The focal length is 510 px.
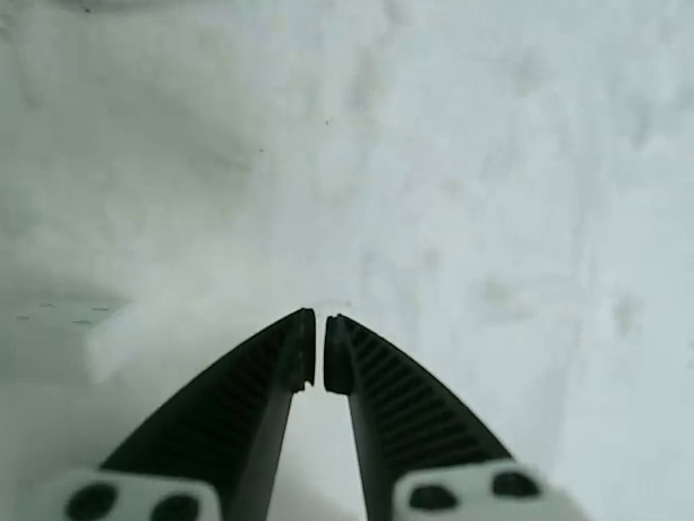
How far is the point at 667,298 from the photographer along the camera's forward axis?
190 millimetres

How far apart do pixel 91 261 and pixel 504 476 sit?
6.62 inches

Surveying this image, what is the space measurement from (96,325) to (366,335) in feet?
0.340

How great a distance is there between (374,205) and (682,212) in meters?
0.110

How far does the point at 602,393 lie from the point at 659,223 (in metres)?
0.069

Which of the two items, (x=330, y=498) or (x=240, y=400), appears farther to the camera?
(x=330, y=498)

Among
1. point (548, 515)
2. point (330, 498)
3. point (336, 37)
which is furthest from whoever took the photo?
point (330, 498)

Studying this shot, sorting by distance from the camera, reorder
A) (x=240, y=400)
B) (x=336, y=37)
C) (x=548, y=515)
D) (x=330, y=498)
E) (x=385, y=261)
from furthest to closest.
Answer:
(x=330, y=498) → (x=385, y=261) → (x=336, y=37) → (x=240, y=400) → (x=548, y=515)

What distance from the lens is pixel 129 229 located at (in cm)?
18.9

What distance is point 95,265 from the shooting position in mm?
193

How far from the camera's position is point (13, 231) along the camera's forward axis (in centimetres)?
19.0

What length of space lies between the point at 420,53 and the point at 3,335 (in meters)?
0.167

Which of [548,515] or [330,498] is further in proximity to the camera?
[330,498]

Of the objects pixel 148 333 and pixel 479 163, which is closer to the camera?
pixel 479 163

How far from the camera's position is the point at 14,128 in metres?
0.180

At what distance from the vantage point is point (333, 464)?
213 mm

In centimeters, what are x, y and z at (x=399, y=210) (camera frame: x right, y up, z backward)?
(1.9, 1.8, -18.4)

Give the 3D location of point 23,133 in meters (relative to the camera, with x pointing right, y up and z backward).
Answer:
(-0.113, 0.045, -0.180)

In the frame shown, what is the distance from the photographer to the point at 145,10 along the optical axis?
168 millimetres

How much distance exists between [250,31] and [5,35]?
0.083 m

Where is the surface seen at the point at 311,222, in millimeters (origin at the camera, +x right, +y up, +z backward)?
(-13, 14, -186)

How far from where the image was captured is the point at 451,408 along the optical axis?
3.85 inches

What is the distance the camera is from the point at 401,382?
10.8 cm
